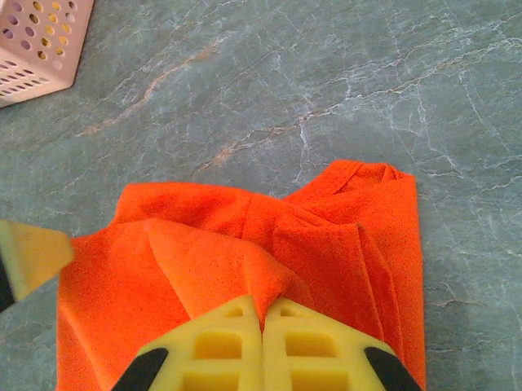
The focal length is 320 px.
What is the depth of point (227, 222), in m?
0.182
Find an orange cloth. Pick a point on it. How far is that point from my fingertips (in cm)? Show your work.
Where the fingertips would meet: pixel (265, 312), depth ≈ 9.3 cm
Orange cloth: pixel (185, 248), depth ≈ 15.4 cm
Ahead = object depth - fingertip depth = 15.4 - 9.3 = 6.1 cm
Right of the fingertips ≈ -3.8 cm
Down from the fingertips ≈ -0.9 cm
Total distance = √(ahead² + right² + down²) = √(6.1² + (-3.8)² + (-0.9)²) = 7.2 cm
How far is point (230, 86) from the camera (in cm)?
24.4
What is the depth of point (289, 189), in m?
0.200
